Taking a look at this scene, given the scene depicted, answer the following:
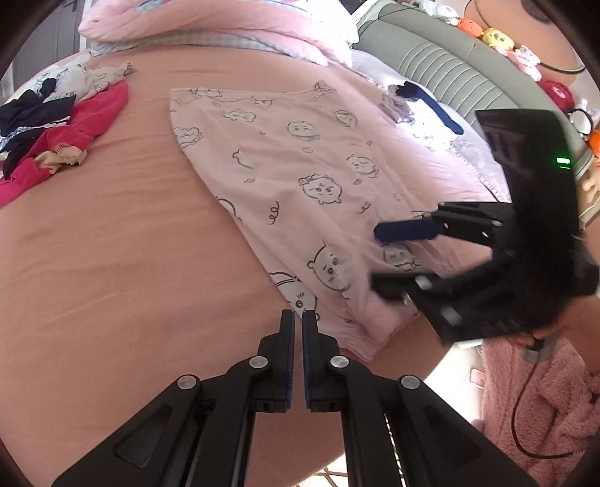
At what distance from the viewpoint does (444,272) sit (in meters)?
0.205

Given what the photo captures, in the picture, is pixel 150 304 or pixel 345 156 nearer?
pixel 150 304

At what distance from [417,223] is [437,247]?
0.225ft

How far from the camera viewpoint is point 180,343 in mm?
106

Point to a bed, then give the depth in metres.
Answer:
(112, 244), 0.118 metres

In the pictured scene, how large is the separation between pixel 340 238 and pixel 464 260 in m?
0.200

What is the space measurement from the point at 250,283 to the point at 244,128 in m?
0.172

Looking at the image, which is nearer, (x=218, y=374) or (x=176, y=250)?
(x=218, y=374)

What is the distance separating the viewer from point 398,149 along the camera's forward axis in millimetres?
346

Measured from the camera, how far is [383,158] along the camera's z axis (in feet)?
0.896

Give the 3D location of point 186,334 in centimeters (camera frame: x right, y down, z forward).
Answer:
(-6.0, 4.2, 11.0)

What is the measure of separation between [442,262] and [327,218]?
138mm

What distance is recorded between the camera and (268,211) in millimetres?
164

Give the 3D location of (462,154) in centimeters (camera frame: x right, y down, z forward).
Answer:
(51.3, -31.6, 52.9)

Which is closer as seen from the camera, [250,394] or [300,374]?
[250,394]

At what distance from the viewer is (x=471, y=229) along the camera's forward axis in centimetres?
13.8

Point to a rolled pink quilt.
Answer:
(210,26)

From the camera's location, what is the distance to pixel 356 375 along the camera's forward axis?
0.226ft

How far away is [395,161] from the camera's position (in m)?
0.310
